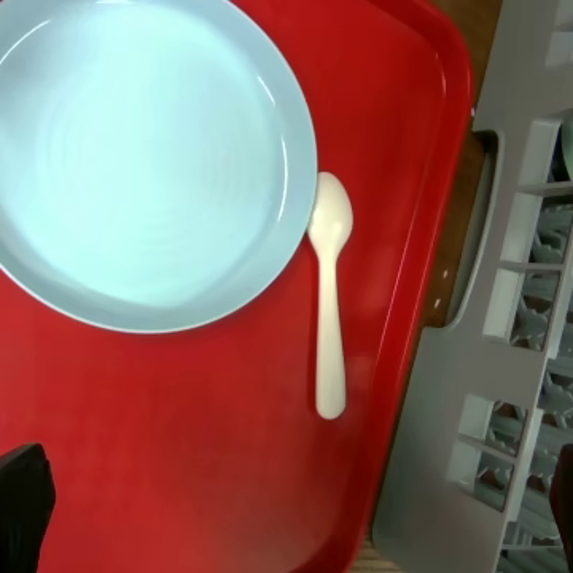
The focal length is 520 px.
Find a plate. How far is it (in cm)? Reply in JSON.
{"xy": [131, 140], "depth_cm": 27.6}
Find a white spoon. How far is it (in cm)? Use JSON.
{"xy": [331, 212], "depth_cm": 32.5}
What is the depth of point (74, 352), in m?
0.272
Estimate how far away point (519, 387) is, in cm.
30.2
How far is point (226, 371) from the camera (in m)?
0.311
